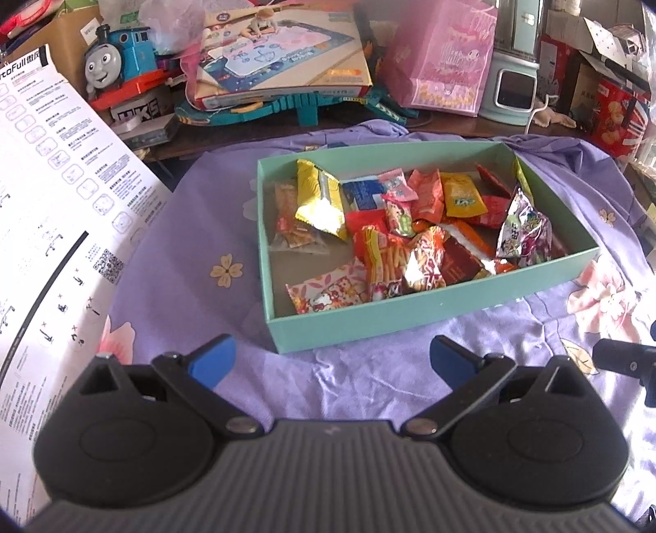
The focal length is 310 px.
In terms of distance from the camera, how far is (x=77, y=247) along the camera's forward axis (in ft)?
1.10

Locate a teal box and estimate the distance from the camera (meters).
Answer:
(410,316), 0.253 meters

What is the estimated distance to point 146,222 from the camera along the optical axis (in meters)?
0.47

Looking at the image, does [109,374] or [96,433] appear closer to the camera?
[96,433]

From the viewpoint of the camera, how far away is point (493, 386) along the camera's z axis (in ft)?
0.24

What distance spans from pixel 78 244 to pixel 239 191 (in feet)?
0.88

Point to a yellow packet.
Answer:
(319, 201)

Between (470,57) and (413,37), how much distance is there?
12.8cm

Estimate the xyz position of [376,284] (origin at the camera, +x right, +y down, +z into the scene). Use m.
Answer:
(0.039, 0.018, 0.258)

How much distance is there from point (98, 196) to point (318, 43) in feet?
1.58

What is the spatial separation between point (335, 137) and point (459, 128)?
0.927 feet

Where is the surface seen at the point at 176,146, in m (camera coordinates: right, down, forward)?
(-0.313, -0.236, 0.531)

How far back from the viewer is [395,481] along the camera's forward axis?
0.145 feet

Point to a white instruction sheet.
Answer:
[49,204]

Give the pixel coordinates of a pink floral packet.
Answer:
[328, 291]

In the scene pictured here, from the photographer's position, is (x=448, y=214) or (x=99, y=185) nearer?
(x=448, y=214)

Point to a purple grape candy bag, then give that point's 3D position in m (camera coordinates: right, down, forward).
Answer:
(524,229), at (0.221, -0.038, 0.296)

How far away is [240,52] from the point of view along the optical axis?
0.45 metres

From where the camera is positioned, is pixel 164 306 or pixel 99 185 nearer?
pixel 164 306

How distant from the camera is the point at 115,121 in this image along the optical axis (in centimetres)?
54.9

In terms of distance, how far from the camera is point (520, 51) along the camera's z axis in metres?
0.45

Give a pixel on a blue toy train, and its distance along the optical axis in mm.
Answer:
(119,62), 383 mm

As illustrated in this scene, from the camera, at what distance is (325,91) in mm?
490
